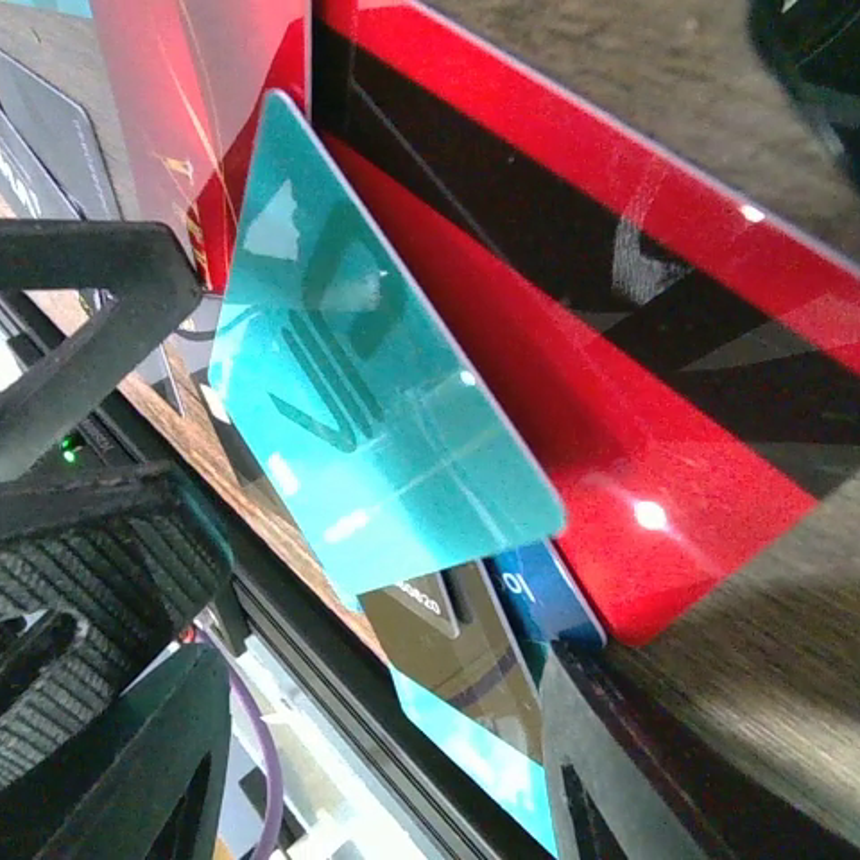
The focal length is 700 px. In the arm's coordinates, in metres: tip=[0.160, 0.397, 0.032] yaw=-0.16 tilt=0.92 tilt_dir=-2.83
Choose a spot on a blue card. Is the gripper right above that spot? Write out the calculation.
Blue card: at (402, 470)
Going straight down, the gripper lands at: (478, 607)
Error right in the image ≈ -0.016 m
Error up in the image ≈ 0.018 m
Image right, in the arm's axes = (cos(yaw), sin(yaw)) = (cos(-0.16), sin(-0.16)) = (0.987, -0.159)
Image up, in the arm's axes = (-sin(yaw), cos(yaw)) = (0.159, 0.987)
Move = error right × image right + error up × image up = -0.016 × (0.987, -0.159) + 0.018 × (0.159, 0.987) = (-0.013, 0.020) m
Target = tip + move = (0.160, 0.397) + (-0.013, 0.020) = (0.147, 0.417) m
Length of the move = √((-0.013)² + 0.020²) = 0.024 m
Lined up (within 0.02 m)? 0.024 ≥ 0.02, so no
